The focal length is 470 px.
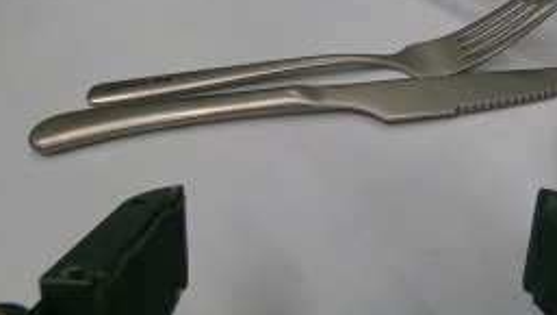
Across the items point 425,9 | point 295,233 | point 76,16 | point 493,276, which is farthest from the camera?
point 76,16

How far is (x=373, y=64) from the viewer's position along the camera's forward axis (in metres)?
0.189

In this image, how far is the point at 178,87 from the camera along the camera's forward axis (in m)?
0.198

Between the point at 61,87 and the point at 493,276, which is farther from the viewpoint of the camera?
the point at 61,87

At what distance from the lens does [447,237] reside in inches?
5.33

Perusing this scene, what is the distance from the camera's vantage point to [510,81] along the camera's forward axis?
0.169 m

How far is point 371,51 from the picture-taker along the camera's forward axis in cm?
19.9

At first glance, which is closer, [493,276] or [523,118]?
[493,276]

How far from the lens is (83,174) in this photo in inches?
7.02

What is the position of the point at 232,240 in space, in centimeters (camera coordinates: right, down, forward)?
(-1.4, 2.6, 14.8)

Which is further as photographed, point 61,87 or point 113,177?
point 61,87

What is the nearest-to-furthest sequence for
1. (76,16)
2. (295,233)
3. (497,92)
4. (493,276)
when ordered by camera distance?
(493,276) → (295,233) → (497,92) → (76,16)

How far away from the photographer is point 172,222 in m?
0.087

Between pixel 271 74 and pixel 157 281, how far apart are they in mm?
129

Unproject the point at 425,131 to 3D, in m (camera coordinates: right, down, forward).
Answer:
(0.052, -0.009, 0.164)

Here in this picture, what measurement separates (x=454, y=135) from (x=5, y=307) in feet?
0.460

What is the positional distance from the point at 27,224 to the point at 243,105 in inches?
3.41

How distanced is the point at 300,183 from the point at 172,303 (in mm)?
80

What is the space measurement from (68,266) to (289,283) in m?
0.079

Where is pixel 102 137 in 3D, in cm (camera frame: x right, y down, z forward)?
(-6.8, -0.7, 18.8)

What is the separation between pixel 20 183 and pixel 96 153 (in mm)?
29

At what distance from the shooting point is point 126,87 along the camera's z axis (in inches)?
8.03

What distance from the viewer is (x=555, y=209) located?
0.082m
